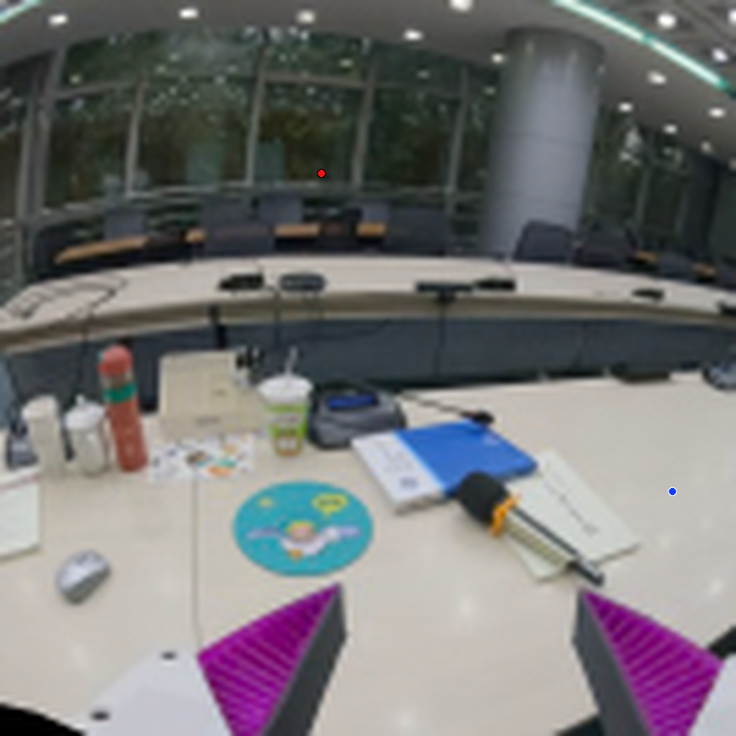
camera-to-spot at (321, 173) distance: 5.39 m
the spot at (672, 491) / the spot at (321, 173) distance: 5.40 m
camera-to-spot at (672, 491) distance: 0.81 m
